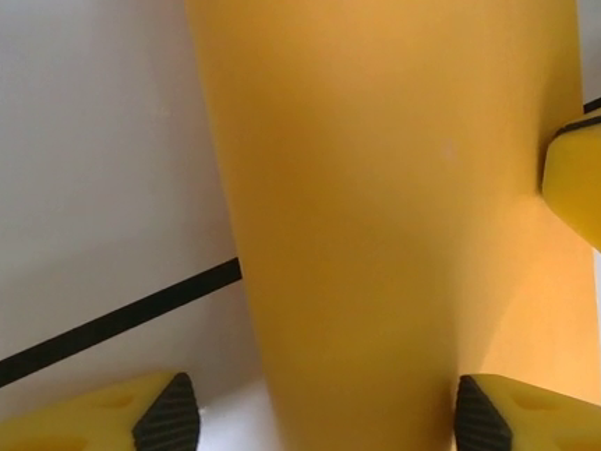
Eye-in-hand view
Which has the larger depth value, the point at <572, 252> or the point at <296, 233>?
the point at <572, 252>
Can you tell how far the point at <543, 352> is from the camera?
around 12.4 centimetres
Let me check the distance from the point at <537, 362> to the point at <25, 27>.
around 11.8 centimetres
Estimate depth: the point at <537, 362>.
around 12.4 centimetres
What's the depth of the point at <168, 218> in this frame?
around 8.8 centimetres
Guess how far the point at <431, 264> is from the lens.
around 10.3 centimetres
